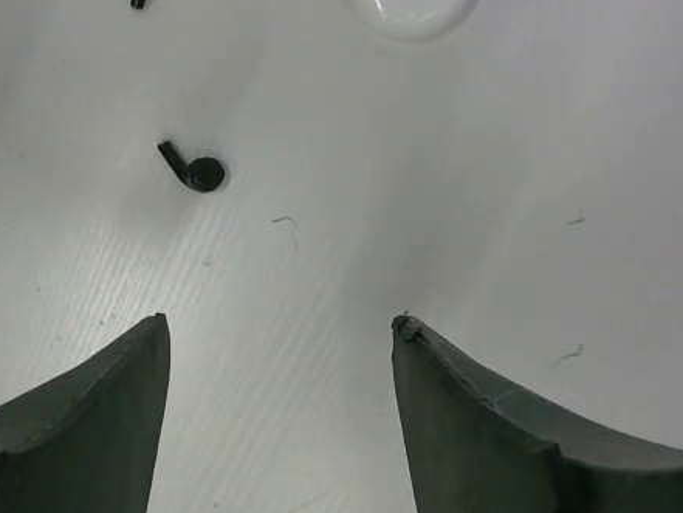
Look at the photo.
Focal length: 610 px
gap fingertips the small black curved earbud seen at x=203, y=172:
129 mm
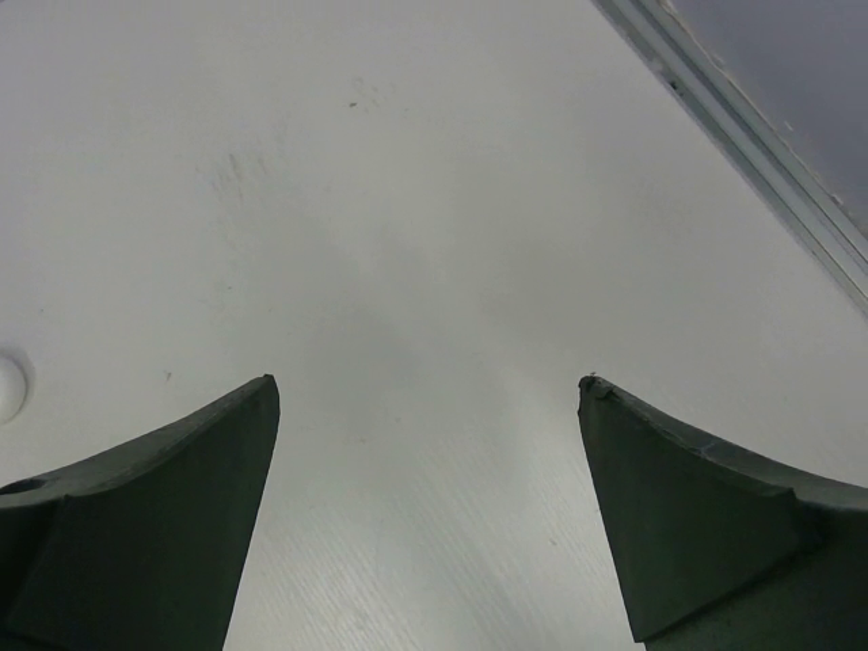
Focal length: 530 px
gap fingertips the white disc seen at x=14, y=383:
338 mm
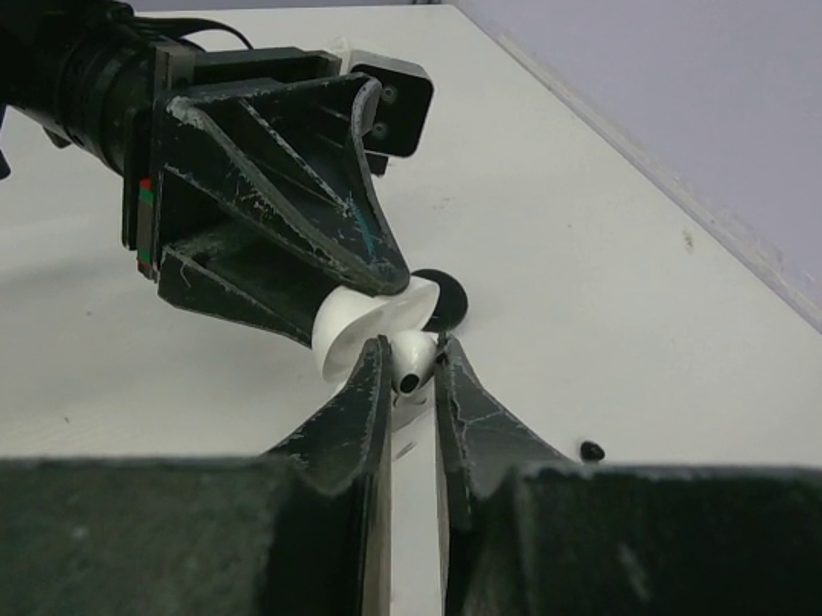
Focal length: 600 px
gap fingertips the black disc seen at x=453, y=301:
258 mm
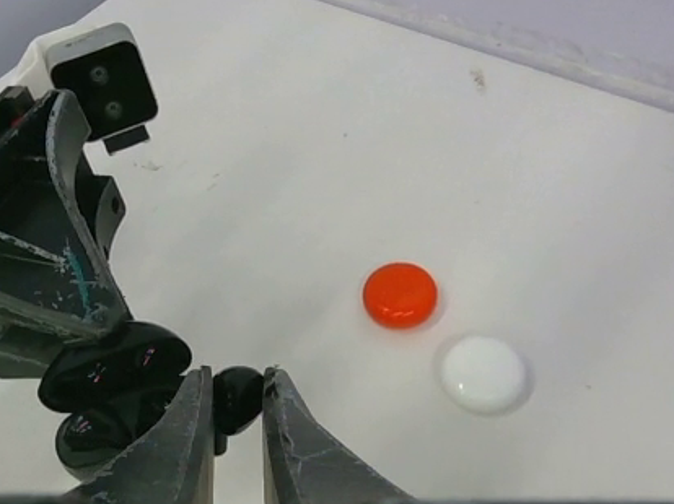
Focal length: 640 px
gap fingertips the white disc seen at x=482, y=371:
273 mm
